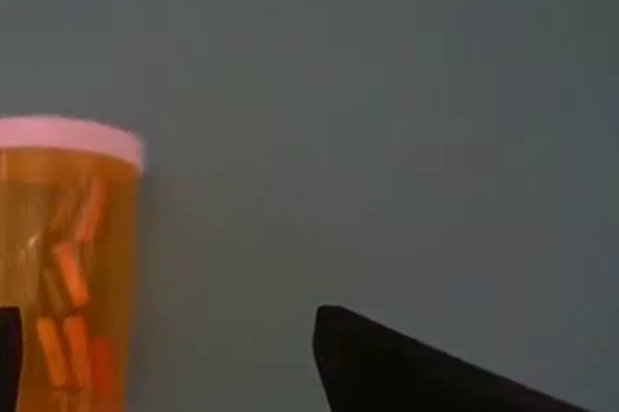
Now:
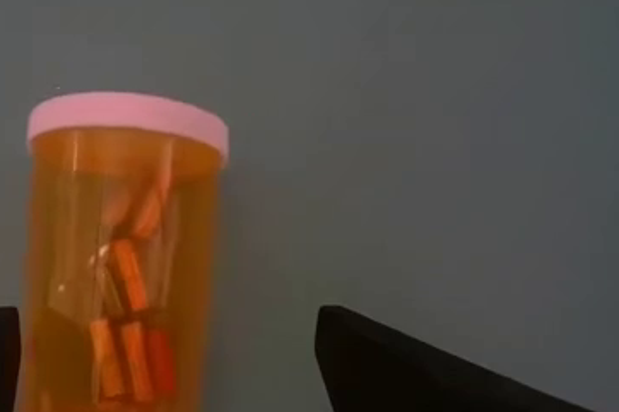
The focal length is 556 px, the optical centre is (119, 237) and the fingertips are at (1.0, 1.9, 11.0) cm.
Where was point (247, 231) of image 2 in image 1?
[161, 229]
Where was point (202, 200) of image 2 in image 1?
[123, 208]
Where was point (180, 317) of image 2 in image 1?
[108, 309]
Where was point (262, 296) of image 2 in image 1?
[178, 285]
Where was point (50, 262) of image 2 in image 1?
out of view
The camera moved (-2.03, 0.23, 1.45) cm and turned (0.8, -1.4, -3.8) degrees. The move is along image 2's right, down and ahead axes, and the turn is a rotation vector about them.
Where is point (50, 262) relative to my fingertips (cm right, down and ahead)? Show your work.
Same point in image 1: out of view, so can't triangulate
Depth by eye ≈ 11.3 cm
Right of the camera = (x - centre x) × depth / focal length = (50 - 119) × 11.3 / 556 = -1.4 cm
Down from the camera = (y - centre y) × depth / focal length = (262 - 237) × 11.3 / 556 = 0.5 cm
Offset = (right, down, depth) - fingertips = (-1.4, 0.5, 11.3) - (1.0, 1.9, 11.0) = (-2.4, -1.4, 0.3) cm
Between the fingers? maybe
